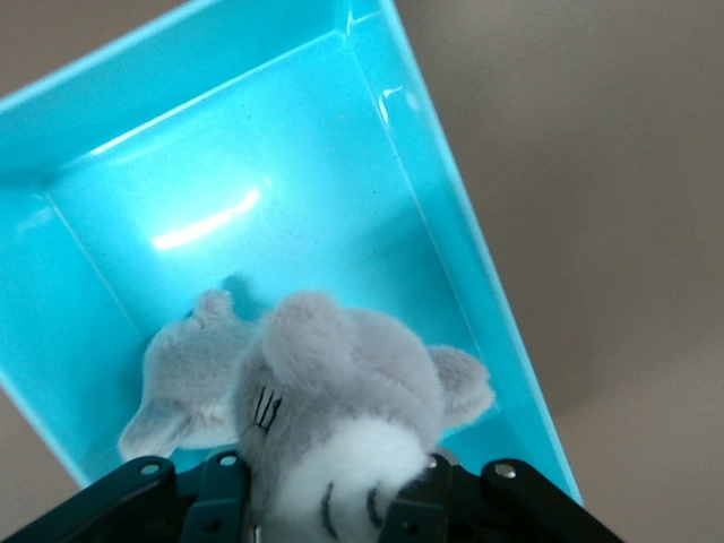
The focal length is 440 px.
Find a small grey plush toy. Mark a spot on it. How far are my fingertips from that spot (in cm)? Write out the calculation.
Where the fingertips would meet: pixel (338, 442), depth: about 16.4 cm
Small grey plush toy: pixel (345, 404), depth: about 10.7 cm
Ahead = object depth - fingertip depth = 10.7 - 16.4 = -5.7 cm
Right of the fingertips: about 0.5 cm
Down from the fingertips: about -3.1 cm
Total distance = sqrt(ahead^2 + right^2 + down^2) = sqrt((-5.7)^2 + 0.5^2 + (-3.1)^2) = 6.5 cm
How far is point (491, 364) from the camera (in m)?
0.313
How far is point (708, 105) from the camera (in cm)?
29.2
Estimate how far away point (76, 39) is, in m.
0.263
